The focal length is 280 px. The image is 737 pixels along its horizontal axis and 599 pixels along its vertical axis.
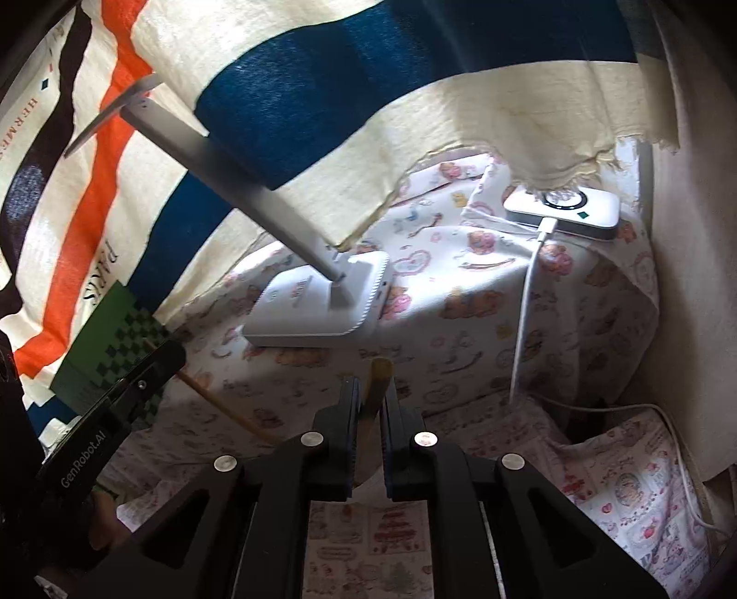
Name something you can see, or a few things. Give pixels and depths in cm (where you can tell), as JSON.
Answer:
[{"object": "white charger", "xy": [561, 210], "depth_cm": 16.5}, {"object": "yellowish wooden chopstick", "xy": [378, 373]}]

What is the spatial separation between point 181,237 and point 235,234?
66 millimetres

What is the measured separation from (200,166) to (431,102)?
5.88 inches

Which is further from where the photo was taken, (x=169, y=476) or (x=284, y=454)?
(x=169, y=476)

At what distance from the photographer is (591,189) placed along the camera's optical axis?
163 mm

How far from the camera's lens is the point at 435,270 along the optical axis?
0.681ft

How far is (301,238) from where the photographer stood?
168mm

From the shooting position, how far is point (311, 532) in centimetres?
22.6

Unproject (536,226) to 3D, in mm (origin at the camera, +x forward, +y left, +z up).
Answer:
(178, -126, 63)

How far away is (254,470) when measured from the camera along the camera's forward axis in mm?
66

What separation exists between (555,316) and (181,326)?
41.6 centimetres

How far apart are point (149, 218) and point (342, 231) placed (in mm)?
247

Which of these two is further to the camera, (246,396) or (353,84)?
(246,396)

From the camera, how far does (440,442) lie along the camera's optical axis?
0.078 m

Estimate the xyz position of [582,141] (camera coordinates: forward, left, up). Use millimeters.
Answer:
(70, -82, 65)

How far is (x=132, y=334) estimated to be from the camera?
25.2 cm

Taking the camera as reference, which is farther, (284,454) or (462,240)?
(462,240)

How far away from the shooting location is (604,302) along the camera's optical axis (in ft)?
0.632
